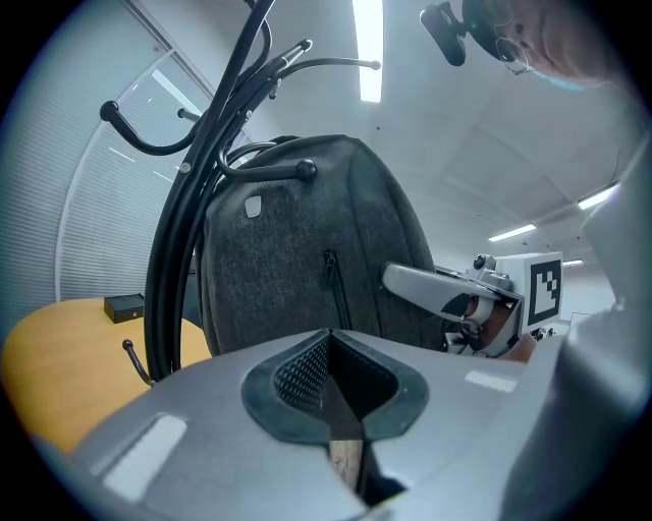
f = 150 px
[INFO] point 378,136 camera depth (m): 2.03
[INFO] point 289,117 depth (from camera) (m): 1.59
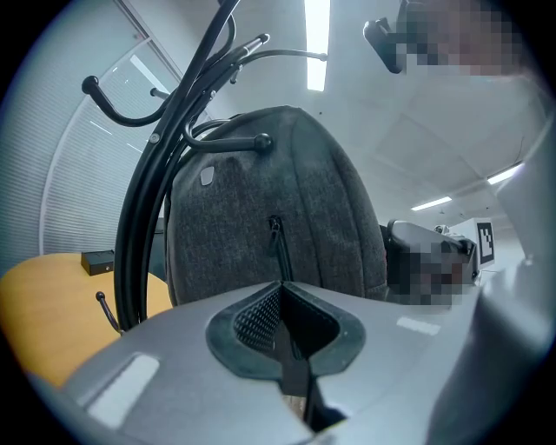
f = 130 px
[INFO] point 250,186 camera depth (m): 0.13
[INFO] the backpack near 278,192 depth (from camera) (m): 0.12
